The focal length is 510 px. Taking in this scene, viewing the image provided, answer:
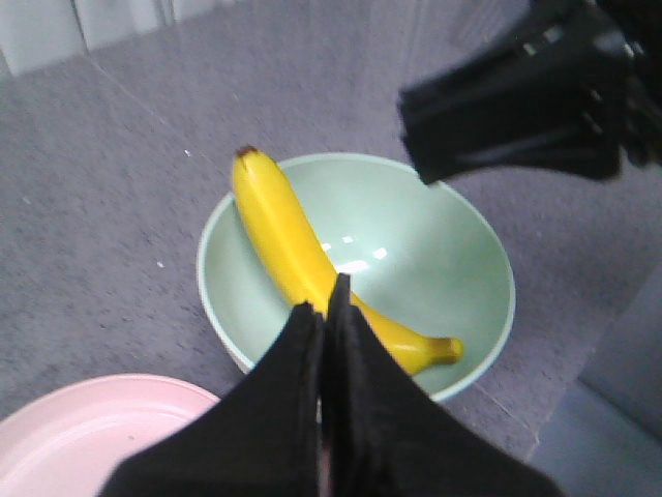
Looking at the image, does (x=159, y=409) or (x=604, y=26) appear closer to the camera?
(x=604, y=26)

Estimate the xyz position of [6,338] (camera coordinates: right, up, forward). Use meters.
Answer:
(-0.232, -0.080, 0.366)

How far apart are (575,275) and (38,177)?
50.0 centimetres

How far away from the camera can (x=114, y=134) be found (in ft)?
1.77

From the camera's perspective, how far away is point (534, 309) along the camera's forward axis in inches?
16.53

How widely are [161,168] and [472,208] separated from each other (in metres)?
0.31

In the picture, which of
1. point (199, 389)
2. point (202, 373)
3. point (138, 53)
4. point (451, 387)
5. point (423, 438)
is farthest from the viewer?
point (138, 53)

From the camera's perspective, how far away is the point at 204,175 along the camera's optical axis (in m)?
0.51

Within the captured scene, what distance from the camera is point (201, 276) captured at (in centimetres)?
29.8

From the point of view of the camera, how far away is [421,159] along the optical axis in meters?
0.19

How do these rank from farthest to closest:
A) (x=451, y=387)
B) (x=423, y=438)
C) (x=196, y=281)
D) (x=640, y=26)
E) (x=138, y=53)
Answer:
(x=138, y=53)
(x=196, y=281)
(x=451, y=387)
(x=640, y=26)
(x=423, y=438)

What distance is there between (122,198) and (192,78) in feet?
0.72

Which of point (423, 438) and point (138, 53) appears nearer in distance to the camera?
point (423, 438)

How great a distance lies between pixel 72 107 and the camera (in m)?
0.56

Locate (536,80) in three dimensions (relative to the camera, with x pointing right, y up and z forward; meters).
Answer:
(0.066, 0.047, 0.166)

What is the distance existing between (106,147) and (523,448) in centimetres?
46.1

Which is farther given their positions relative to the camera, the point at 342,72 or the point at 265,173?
the point at 342,72

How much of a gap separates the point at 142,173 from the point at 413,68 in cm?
38.4

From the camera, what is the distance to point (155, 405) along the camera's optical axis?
1.068 ft

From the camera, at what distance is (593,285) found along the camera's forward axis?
17.45 inches

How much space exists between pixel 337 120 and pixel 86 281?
32.1cm

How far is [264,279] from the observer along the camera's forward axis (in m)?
0.38

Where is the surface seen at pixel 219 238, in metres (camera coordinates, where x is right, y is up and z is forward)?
(-0.074, -0.009, 0.334)
